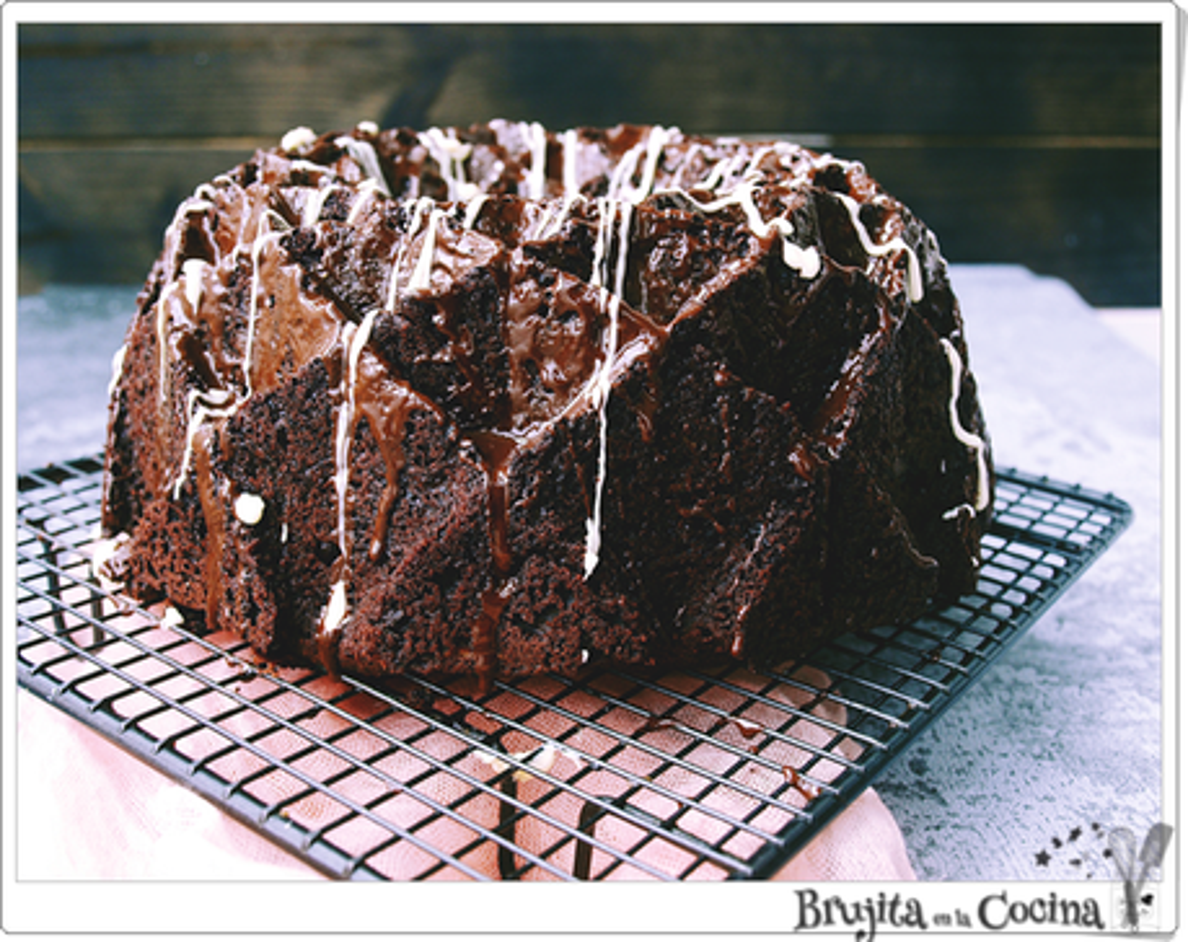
What does the bundt cake located at (x=544, y=402) measure lengthwise? Answer in cm.
Answer: 23.8 cm
Please estimate how far the black wire cooling rack located at (x=537, y=731) lies from the bundt cake located at (x=544, y=402). Answer in cm.
Answer: 9.0 cm
How much distance separates the camera from the black wire cooling rack? Answer in cm.
Answer: 47.2 cm
